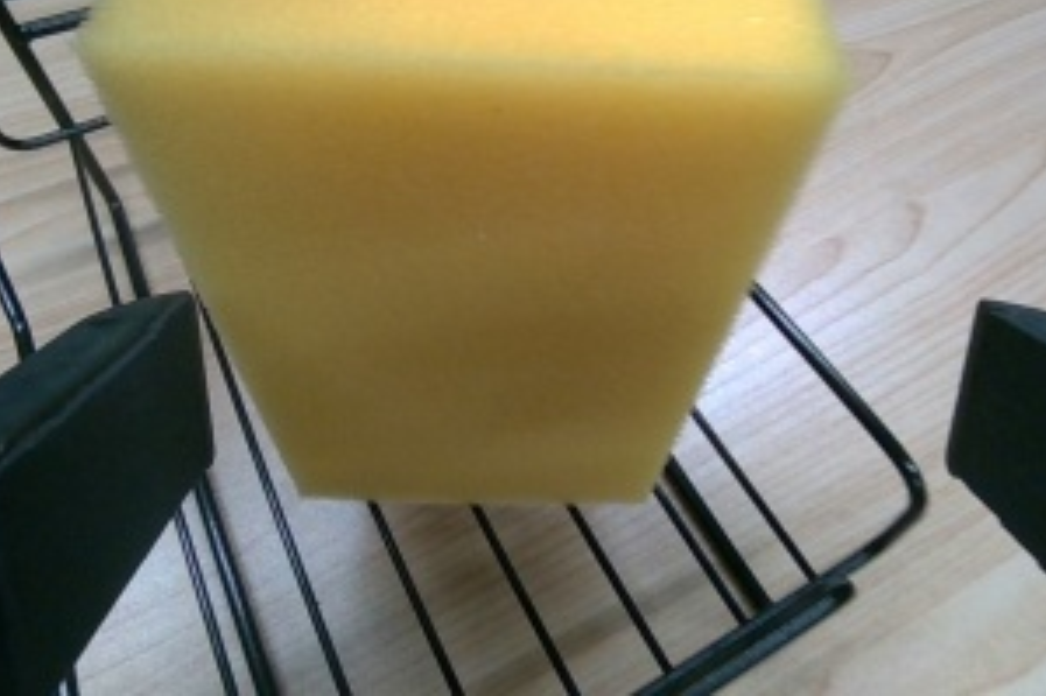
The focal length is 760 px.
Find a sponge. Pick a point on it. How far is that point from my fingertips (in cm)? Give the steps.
Where the fingertips would meet: at (565, 327), depth ≈ 11.4 cm
Sponge: at (470, 190), depth ≈ 7.9 cm
Forward = object depth - fingertip depth = 7.9 - 11.4 = -3.5 cm
Right of the fingertips ≈ -1.3 cm
Down from the fingertips ≈ -1.6 cm
Total distance = √(forward² + right² + down²) = √((-3.5)² + (-1.3)² + (-1.6)²) = 4.1 cm
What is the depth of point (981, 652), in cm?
17.1
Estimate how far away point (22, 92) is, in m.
0.27
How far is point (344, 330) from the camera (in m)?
0.10
